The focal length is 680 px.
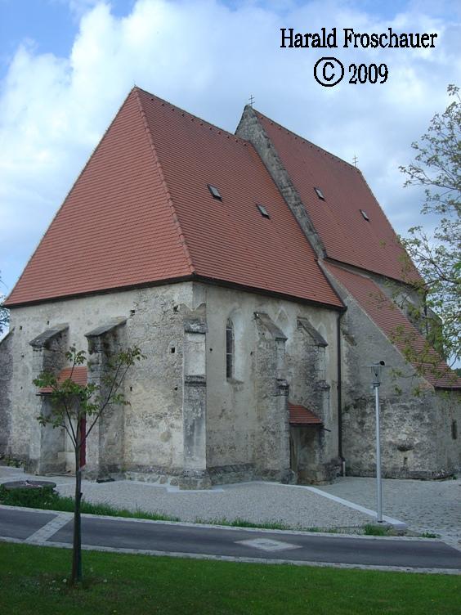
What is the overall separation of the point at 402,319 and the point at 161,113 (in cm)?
1332

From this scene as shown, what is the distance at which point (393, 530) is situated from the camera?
1442 cm

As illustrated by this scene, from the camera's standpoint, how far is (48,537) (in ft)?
39.1

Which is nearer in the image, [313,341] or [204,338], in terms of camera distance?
[204,338]

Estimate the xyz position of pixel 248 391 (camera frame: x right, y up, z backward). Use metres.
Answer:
(0.60, -2.71, -21.97)

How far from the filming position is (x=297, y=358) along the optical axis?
24.7 m

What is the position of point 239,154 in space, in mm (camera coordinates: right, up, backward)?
(405, 6562, -29188)

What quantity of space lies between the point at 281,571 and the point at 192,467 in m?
9.21

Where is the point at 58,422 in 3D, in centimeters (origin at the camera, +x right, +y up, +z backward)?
(-243, -162, -958)

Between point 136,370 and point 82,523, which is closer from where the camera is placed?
point 82,523

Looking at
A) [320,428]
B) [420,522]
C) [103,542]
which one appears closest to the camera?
[103,542]

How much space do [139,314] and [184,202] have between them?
4147 millimetres

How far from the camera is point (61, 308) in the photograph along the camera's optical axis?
77.1 feet

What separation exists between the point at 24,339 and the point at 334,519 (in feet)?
46.3

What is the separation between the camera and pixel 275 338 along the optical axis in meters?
21.9

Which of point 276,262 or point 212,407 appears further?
point 276,262

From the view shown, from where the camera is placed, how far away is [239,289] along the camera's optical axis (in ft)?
71.3

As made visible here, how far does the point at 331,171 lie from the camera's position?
3616 cm

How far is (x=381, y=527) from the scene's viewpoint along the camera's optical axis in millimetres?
14453

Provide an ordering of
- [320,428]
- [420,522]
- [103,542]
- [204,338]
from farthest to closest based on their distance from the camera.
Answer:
[320,428] → [204,338] → [420,522] → [103,542]

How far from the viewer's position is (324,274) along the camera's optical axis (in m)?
27.9

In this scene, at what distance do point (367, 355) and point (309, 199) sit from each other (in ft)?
25.9

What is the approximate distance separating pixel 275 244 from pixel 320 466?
27.3 ft
